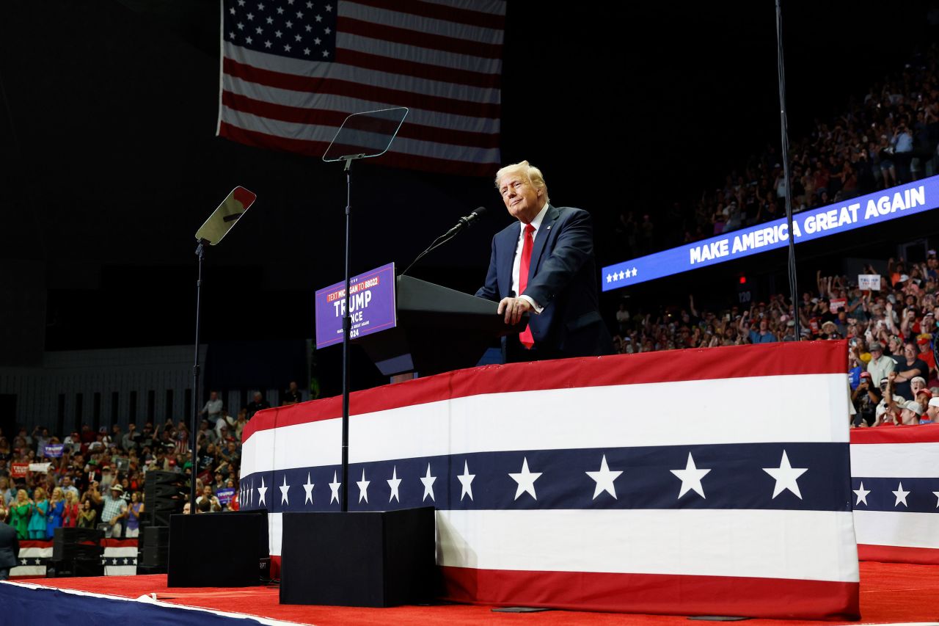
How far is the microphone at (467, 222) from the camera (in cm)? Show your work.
Edges: (448, 235), (483, 206)
True span parallel to the image plane ~ 18.3 cm
Span in pixels = sqrt((483 - 448)**2 + (235 - 206)**2) = 45 px
Focal length ~ 940 px
Distance = focal length * true span / span in pixels = 940 * 18.3 / 45 = 382.3 cm
